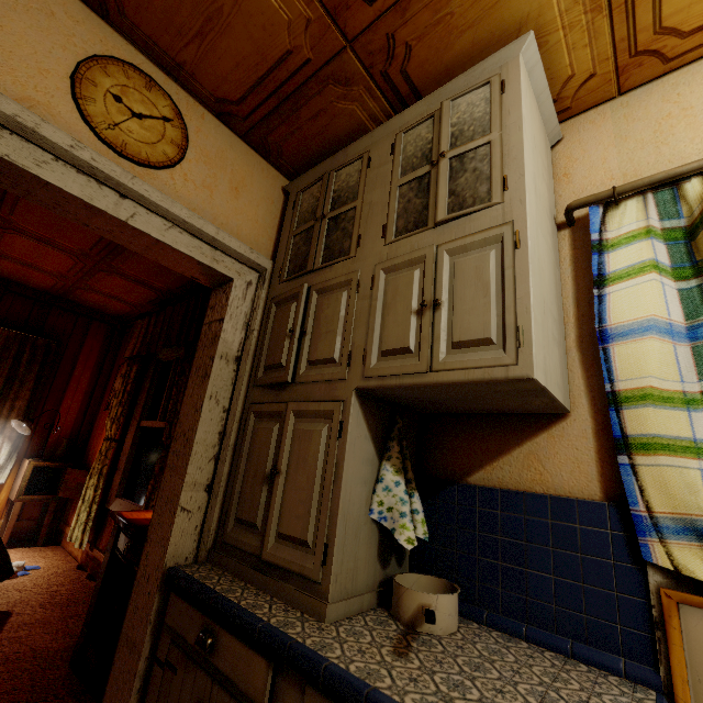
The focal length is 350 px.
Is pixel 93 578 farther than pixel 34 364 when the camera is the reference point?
No

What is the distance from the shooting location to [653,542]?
39.0 inches

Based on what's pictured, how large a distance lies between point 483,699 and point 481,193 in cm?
140

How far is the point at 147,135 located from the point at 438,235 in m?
1.37

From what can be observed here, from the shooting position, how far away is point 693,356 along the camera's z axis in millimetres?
1091

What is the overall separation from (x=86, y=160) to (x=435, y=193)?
134 centimetres

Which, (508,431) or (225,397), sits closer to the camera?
(508,431)

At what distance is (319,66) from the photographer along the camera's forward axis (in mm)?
1555

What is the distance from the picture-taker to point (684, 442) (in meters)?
1.03

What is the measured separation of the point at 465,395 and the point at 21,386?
5.26m

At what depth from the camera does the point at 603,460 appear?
1.17 metres

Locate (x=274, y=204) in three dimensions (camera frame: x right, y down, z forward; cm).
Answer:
(-46, -87, 209)

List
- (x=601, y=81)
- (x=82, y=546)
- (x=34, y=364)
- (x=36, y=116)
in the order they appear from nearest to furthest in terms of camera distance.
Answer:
(x=36, y=116)
(x=601, y=81)
(x=82, y=546)
(x=34, y=364)

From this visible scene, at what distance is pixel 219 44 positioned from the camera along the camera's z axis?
152 centimetres

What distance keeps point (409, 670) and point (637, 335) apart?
1190mm

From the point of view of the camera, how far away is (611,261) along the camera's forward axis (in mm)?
1279

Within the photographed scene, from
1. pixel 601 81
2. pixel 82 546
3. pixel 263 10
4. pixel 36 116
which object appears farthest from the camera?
pixel 82 546

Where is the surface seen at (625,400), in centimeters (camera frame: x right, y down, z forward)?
(87, 16, 112)

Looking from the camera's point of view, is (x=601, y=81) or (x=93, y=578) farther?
(x=93, y=578)

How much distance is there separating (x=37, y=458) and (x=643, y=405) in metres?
5.57

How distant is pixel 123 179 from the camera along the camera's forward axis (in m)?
1.43

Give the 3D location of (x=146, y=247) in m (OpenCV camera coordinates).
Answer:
(-0.95, -0.48, 1.63)

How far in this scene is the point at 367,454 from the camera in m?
1.32
